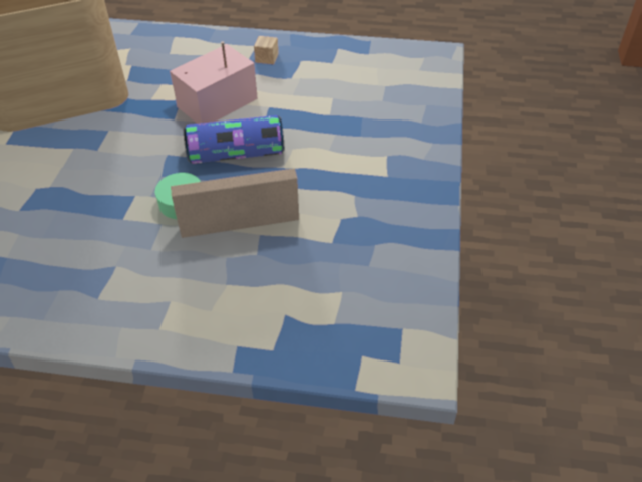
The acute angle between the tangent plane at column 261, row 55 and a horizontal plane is 90 degrees.
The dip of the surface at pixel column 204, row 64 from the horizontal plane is 0 degrees.
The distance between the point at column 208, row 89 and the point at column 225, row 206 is 8.7 inches.
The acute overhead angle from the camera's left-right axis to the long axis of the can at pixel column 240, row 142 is 8 degrees.
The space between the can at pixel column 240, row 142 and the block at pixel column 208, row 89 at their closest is 1.5 inches.
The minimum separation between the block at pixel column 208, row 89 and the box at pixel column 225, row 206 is 7.6 inches.
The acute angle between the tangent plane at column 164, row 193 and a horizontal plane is 0 degrees.
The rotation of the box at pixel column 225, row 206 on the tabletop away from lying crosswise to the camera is 11 degrees.
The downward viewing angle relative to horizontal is 49 degrees.
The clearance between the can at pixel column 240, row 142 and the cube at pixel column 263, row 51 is 7.0 inches.
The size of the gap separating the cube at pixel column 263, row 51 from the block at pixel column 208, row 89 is 2.2 inches.
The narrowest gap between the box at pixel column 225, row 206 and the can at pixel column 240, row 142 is 3.8 inches.
